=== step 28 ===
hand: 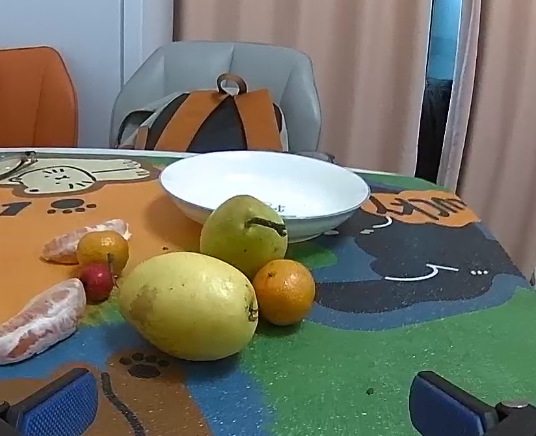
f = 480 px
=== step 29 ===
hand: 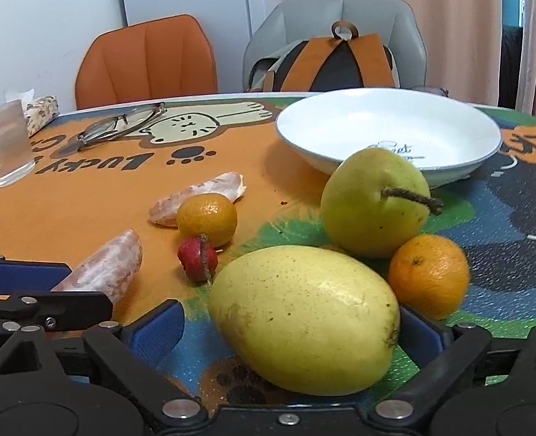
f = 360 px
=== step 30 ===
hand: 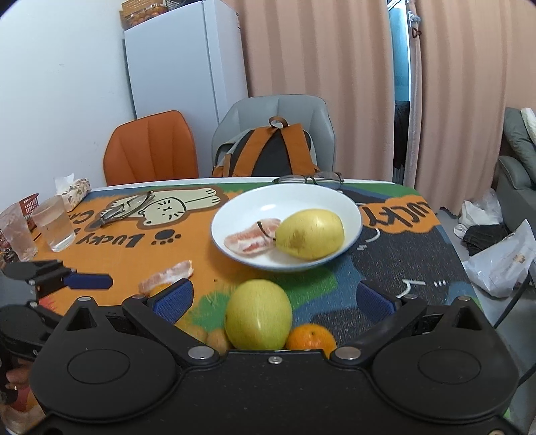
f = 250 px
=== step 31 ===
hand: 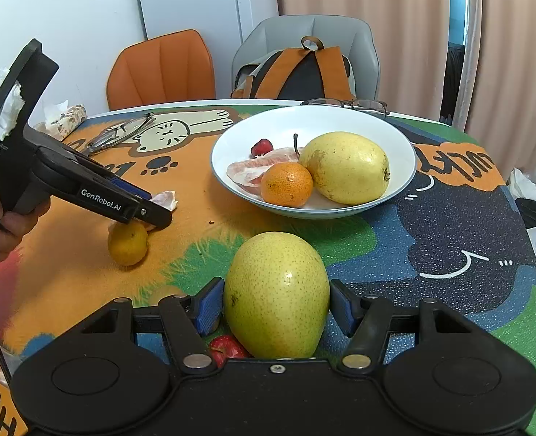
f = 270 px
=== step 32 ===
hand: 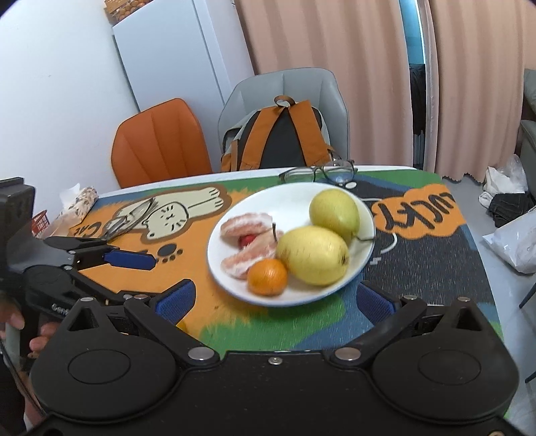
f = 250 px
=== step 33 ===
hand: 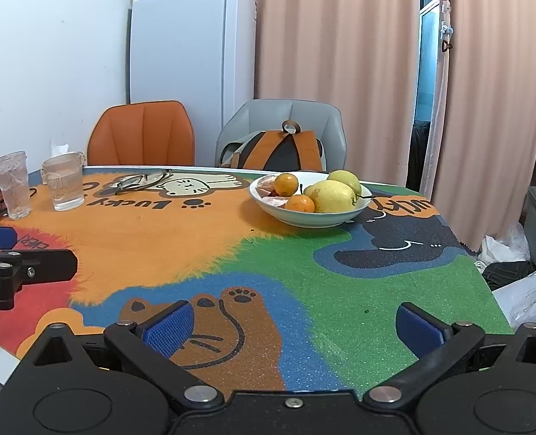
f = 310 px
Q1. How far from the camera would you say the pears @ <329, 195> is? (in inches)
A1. roughly 17.8 in

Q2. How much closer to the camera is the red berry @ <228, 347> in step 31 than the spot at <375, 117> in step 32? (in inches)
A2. 46.0 in

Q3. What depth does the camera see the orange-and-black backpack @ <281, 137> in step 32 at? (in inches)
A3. roughly 27.9 in

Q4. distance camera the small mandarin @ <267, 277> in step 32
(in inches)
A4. roughly 9.6 in

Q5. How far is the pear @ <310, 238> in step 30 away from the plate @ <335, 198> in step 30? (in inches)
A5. roughly 5.2 in

